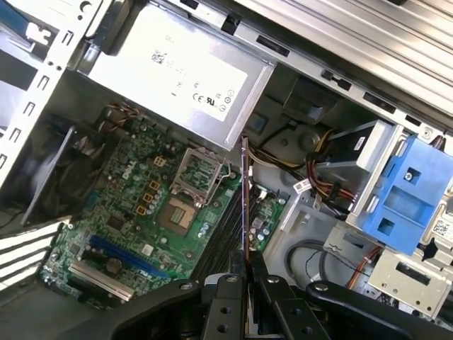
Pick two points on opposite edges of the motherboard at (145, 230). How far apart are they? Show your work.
Physical span: about 25.1 cm
Edge pixels: (95, 307), (200, 148)
Span in the image = sqrt((200 - 95)^2 + (307 - 148)^2) = 191 px
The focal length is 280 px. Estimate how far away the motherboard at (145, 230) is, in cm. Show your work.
Distance = focal length * physical span / span in the image = 280 * 25.1 / 191 = 36.8 cm
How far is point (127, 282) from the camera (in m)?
0.364
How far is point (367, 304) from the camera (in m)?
0.093
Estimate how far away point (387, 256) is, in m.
0.218
